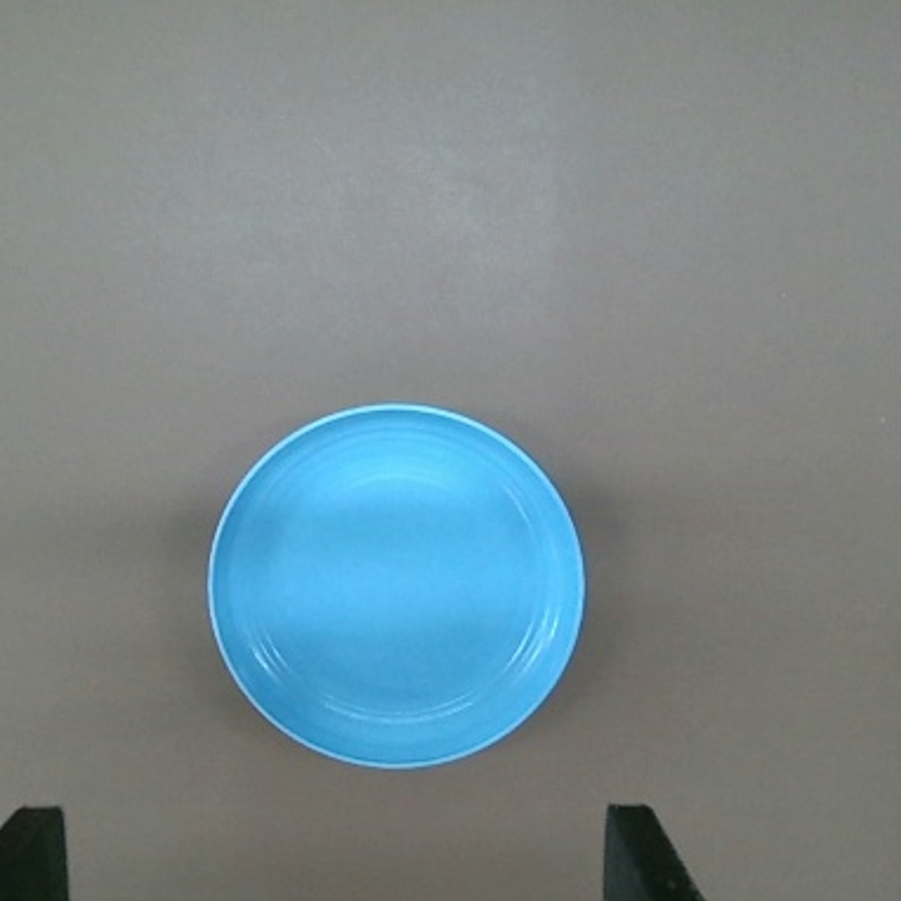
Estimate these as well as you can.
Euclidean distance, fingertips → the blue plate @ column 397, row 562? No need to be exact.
338 millimeters
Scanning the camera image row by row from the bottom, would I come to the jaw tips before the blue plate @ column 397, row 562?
yes
